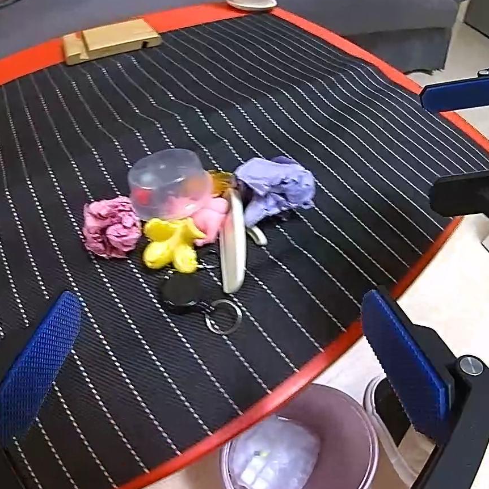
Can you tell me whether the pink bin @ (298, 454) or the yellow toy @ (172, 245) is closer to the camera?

The yellow toy

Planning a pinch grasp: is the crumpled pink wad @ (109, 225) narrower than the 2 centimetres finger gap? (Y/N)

N

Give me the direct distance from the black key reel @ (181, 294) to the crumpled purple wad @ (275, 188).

9.0 centimetres

